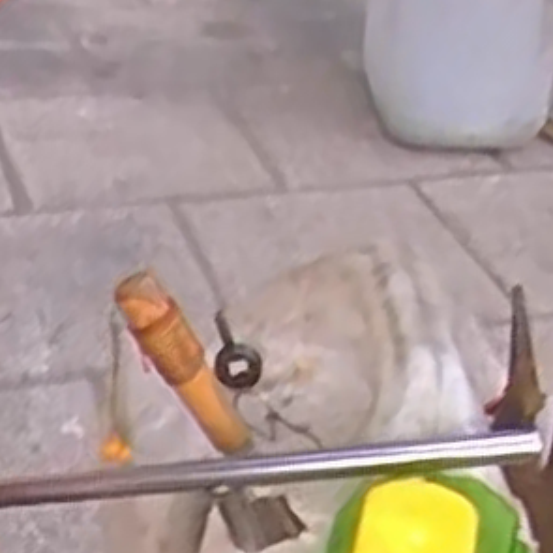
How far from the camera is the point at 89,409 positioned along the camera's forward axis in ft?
2.854

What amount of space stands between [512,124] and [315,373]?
2.669ft

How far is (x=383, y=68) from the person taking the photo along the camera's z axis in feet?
4.154

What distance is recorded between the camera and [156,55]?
4.570ft

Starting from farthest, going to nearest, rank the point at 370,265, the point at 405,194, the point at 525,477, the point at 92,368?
the point at 405,194 → the point at 92,368 → the point at 370,265 → the point at 525,477

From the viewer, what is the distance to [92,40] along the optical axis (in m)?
1.419

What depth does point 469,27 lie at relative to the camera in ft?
3.814

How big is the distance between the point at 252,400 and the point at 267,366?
0.028 metres

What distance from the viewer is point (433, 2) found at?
3.823 ft

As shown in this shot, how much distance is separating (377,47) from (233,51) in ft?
0.679

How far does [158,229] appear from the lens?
1068 mm

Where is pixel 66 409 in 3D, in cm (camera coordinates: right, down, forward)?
(-15.0, 9.5, 87.2)

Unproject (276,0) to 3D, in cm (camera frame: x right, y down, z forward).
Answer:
(0.0, -35.3, 161.1)

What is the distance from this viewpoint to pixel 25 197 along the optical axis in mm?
1123

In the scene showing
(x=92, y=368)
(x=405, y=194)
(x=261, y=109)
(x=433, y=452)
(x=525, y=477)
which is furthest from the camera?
(x=261, y=109)

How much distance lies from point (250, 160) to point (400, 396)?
33.56 inches

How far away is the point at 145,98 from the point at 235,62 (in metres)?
0.131

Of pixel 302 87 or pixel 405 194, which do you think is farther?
pixel 302 87

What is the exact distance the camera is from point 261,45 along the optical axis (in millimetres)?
1438

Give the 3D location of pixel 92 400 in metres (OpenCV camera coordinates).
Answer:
(-0.132, 0.089, 0.879)

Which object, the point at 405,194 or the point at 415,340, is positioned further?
the point at 405,194

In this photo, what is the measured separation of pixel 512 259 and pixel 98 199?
1.204 feet

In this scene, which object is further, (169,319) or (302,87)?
(302,87)
